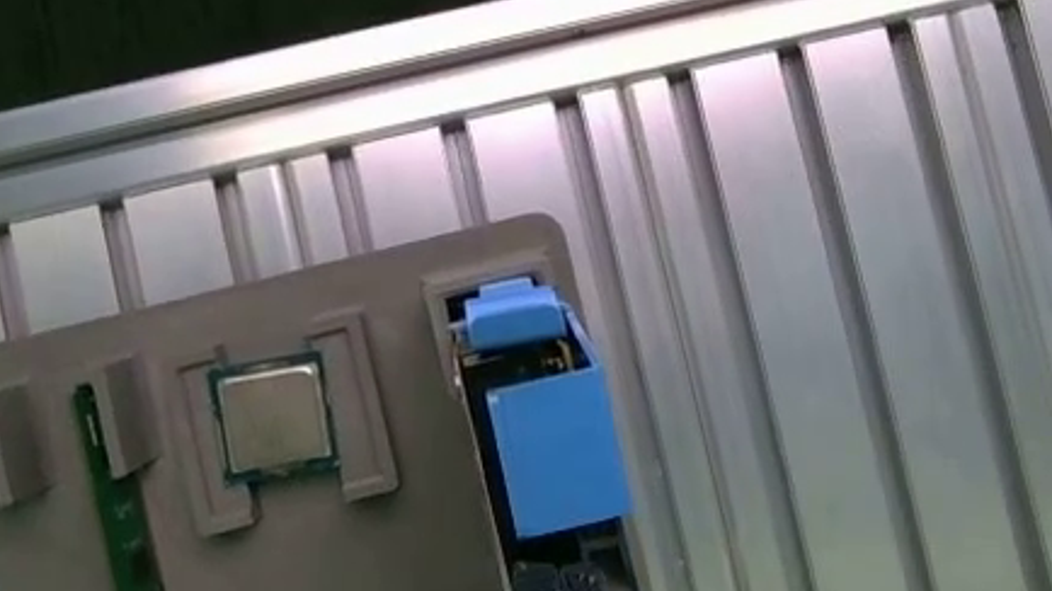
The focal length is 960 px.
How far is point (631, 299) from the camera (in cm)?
32.5
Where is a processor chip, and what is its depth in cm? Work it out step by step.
Position in the image: (267, 403)
Edges: (263, 362), (281, 475)
Span in the image = √((281 - 263)² + (475 - 362)²) = 114 px
Physical span ≈ 3.6 cm
Depth = focal length · physical span / span in the image = 960 · 3.6 / 114 = 30.3 cm
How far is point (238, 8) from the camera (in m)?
1.151
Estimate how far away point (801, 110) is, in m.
0.336
